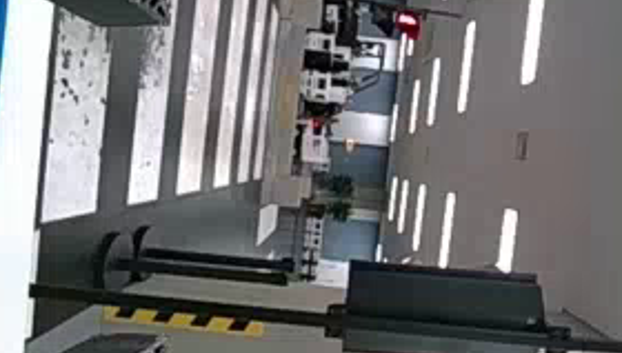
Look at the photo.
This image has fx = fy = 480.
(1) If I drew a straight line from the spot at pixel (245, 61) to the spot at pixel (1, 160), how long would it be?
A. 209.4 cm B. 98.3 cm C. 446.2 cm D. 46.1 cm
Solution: C. 446.2 cm
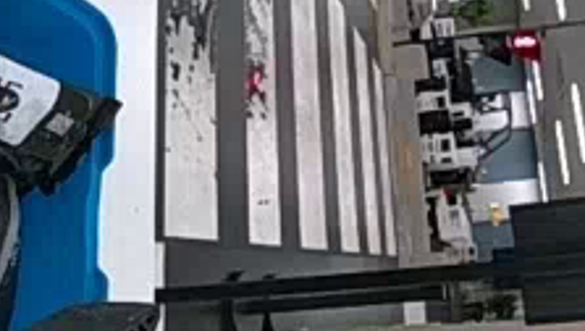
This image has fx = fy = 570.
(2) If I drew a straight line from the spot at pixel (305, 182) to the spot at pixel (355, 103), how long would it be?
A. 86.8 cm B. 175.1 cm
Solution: B. 175.1 cm
